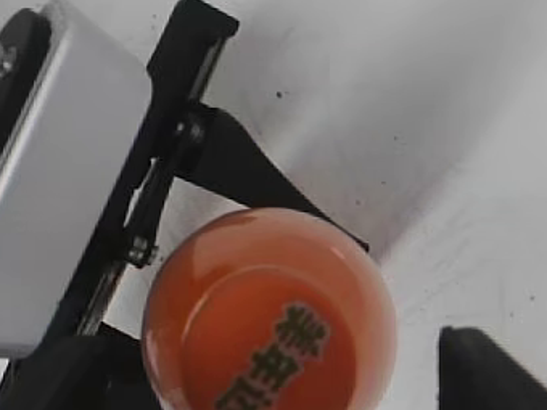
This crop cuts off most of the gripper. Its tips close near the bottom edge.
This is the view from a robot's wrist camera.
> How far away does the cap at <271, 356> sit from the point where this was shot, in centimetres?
Roughly 14.2cm
